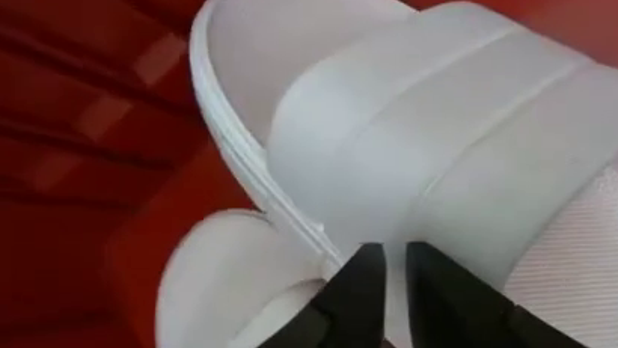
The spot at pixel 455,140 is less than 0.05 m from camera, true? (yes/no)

no

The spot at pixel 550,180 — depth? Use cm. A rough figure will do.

About 10 cm from the camera.

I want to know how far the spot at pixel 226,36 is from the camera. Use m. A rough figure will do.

Around 0.15 m.

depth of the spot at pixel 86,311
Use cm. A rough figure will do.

Its depth is about 24 cm.

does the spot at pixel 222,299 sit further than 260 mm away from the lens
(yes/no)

no

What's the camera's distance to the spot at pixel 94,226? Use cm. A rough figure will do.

It's 25 cm away.

